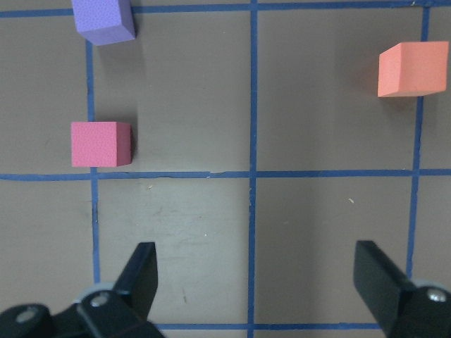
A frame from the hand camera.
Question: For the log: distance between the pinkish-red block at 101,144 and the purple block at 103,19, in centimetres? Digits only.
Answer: 16

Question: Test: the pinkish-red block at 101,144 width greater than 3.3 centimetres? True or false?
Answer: True.

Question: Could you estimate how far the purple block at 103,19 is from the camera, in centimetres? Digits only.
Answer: 41

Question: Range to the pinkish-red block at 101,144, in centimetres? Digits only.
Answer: 44

